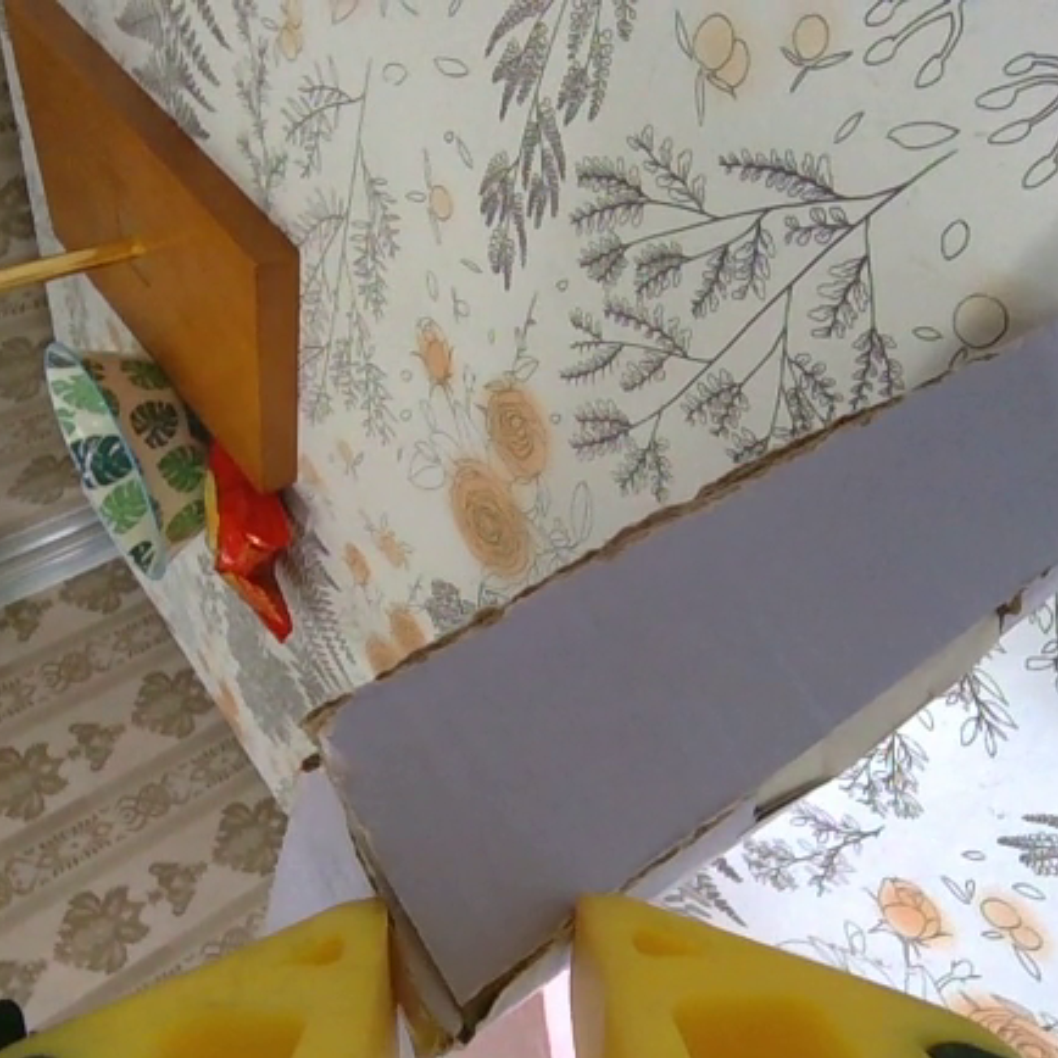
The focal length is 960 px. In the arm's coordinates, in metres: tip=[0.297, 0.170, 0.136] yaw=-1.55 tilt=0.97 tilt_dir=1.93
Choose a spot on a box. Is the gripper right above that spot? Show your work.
Box: at (717, 635)
Where the gripper would land: (649, 833)
Gap right in the image ≈ -0.008 m (measured in the arm's xy plane; from this camera angle, the point appears right of the landing spot)
Gap up in the image ≈ 0.015 m
Image right, in the arm's axes = (cos(yaw), sin(yaw)) = (cos(-1.55), sin(-1.55)) = (0.021, -1.000)
Image up, in the arm's axes = (-sin(yaw), cos(yaw)) = (1.000, 0.021)
Move = gap right * image right + gap up * image up = -0.008 * (0.021, -1.000) + 0.015 * (1.000, 0.021) = (0.015, 0.008) m
Goal = tip + move = (0.297, 0.170) + (0.015, 0.008) = (0.312, 0.178) m
Length of the move = sqrt(0.015^2 + 0.008^2) = 0.017 m
Lined up (within 0.02 m)? 0.017 < 0.02, so yes
